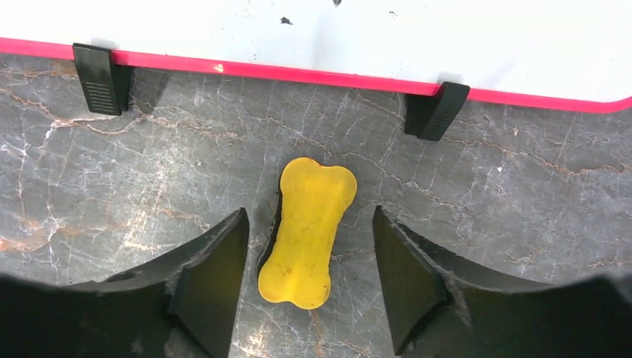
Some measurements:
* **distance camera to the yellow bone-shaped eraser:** 0.156 meters.
